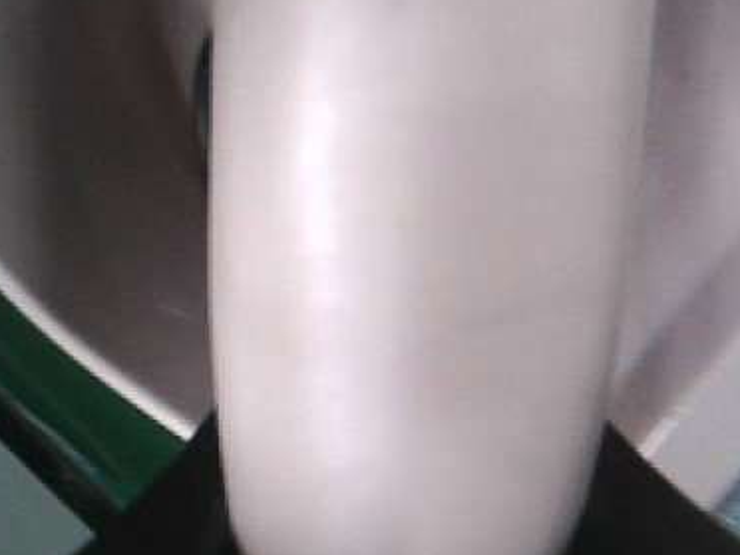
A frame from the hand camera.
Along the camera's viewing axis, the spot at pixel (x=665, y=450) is 19.2 cm out.
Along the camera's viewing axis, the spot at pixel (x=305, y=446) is 8.2 cm out.
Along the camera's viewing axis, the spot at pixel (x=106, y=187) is 16.1 cm out.
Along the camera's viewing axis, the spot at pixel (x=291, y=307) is 8.6 cm out.
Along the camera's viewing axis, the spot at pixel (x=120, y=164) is 16.5 cm out.
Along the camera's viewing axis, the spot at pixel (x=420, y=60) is 7.8 cm out.
